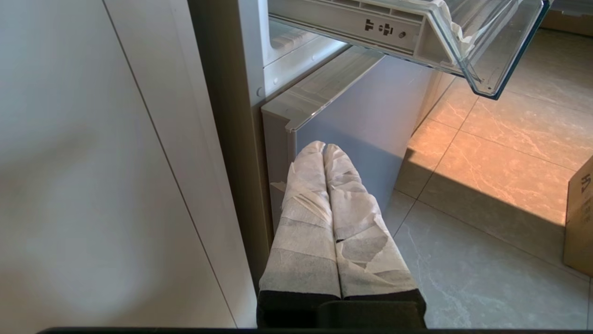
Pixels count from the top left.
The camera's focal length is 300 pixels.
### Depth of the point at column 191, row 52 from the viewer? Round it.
About 28 centimetres

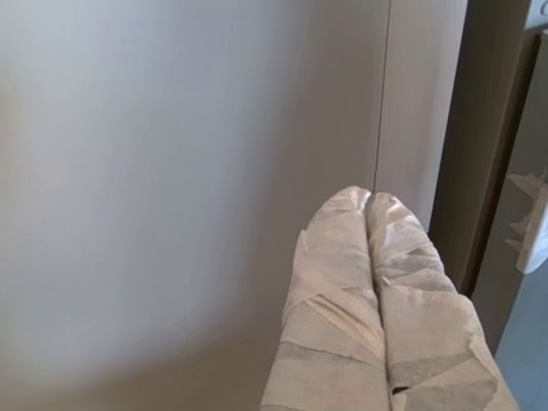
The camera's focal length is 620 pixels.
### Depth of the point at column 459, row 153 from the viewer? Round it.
About 53 centimetres

